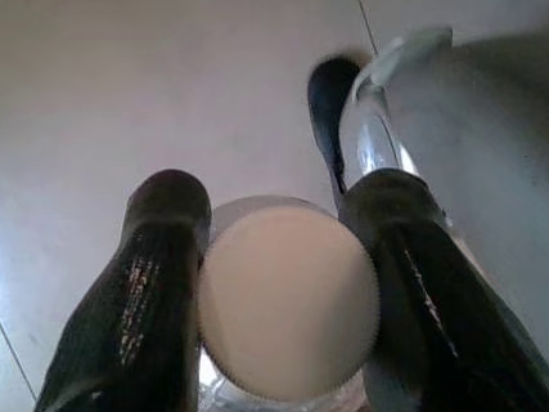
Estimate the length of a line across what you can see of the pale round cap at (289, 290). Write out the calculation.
Real span ≈ 2.8 cm
Opposite edges: (289, 207), (289, 401)
Span in pixels = 401 - 207 = 194 px
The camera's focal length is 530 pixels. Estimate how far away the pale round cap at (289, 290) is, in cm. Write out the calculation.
Distance = focal length × real span / span in pixels = 530 × 2.8 / 194 = 7.6 cm
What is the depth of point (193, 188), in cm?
9.2
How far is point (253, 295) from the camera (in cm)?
7.8
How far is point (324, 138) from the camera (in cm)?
59.1
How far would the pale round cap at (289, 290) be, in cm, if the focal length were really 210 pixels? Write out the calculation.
Distance = focal length × real span / span in pixels = 210 × 2.8 / 194 = 3.0 cm
